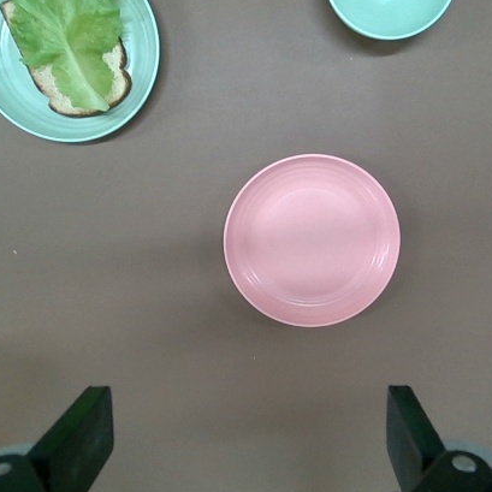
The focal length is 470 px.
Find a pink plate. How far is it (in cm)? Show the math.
Location: (313, 227)
Edge pixels: (250, 302), (373, 178)
Size in the image = sqrt((373 - 250)^2 + (302 - 178)^2) = 175 px
Actual size: about 19.6 cm
Depth = focal length * actual size / size in the image = 470 * 19.6 / 175 = 52.6 cm
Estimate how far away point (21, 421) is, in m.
0.577
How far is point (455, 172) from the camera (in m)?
0.535
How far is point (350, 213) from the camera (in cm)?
53.9
